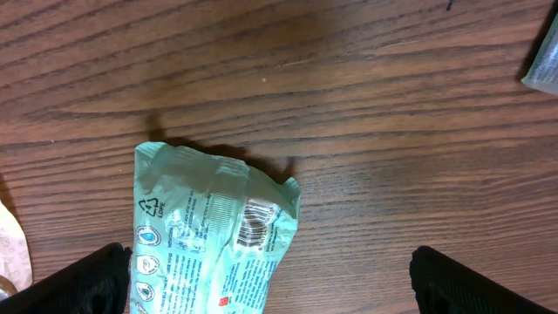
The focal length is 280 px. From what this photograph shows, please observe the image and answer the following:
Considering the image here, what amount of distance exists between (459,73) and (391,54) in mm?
31

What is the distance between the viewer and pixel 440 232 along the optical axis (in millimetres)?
158

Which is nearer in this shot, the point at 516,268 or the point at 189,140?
the point at 189,140

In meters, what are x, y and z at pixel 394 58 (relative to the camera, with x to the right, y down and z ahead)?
(0.049, -0.040, 0.116)

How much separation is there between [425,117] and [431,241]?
78 millimetres

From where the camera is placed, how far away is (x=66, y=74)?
0.400 ft

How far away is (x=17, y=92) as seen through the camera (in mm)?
126

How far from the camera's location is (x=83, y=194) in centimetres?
15.2

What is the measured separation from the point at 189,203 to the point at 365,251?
0.106 meters

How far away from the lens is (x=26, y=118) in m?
0.132

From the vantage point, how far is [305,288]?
0.599 feet

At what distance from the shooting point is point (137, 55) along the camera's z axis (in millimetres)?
118

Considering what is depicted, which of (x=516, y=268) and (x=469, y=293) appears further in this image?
(x=516, y=268)

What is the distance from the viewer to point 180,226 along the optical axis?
129mm

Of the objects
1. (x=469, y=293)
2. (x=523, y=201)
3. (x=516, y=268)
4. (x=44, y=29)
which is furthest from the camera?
(x=516, y=268)

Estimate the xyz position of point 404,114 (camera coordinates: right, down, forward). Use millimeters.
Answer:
(58, -19, 127)

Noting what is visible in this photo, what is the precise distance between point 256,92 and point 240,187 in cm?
4.4
